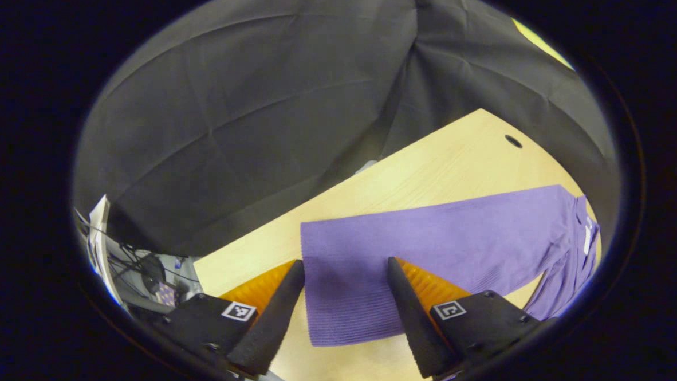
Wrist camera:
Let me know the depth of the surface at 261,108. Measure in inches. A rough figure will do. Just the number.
20
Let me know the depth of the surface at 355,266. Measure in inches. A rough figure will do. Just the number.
6
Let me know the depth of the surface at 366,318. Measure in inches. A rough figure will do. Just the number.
5
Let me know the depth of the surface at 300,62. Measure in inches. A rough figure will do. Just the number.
18
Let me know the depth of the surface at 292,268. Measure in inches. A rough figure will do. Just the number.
5
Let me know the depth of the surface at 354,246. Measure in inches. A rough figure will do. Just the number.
6
